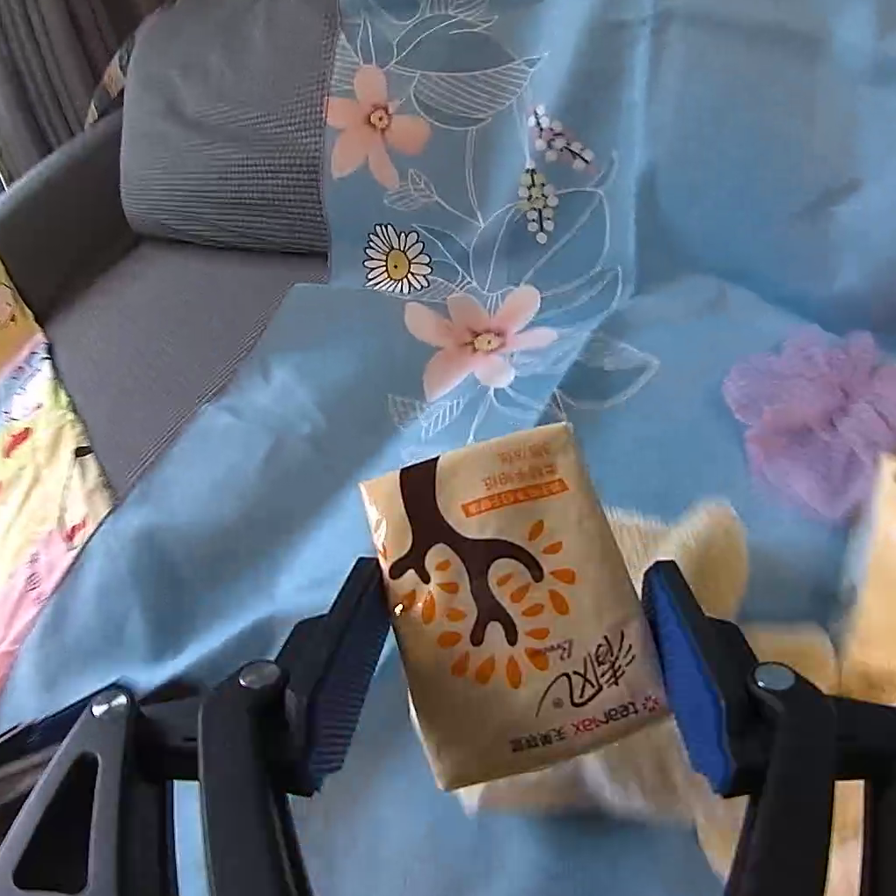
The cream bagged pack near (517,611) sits 0.103 m from the camera.
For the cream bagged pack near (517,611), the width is 0.049 m.
